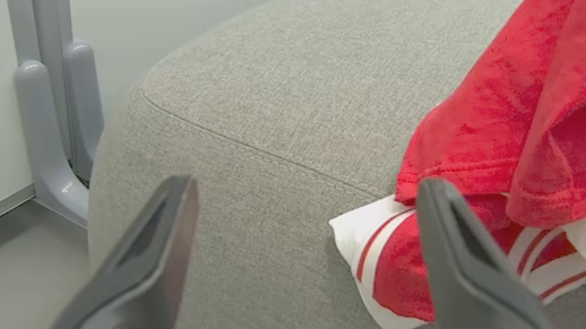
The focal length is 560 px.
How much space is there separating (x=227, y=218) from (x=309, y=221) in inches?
2.16

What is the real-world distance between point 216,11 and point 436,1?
419mm

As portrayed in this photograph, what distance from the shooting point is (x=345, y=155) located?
1.108 ft

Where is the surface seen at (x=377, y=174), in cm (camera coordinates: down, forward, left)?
(0.6, 32.8, -5.0)

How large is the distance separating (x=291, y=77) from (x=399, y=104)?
77 millimetres

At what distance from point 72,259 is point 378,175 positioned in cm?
46.3

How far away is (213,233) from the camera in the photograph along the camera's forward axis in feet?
1.171

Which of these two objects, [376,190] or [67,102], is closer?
[376,190]

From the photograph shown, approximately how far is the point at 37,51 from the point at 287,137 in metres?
0.378

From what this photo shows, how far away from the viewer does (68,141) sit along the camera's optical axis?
2.168ft

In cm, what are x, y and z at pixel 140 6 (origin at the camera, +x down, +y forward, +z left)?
(-20.1, 70.1, 19.3)

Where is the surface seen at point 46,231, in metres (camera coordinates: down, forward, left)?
(0.083, 0.683, 0.306)

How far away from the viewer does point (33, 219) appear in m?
0.694

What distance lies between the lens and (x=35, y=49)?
0.589 meters

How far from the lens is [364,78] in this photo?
388 millimetres

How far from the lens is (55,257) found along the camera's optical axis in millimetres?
653

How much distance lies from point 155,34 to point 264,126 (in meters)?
0.451

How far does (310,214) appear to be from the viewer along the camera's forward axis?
0.330 metres

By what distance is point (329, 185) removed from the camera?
331 millimetres
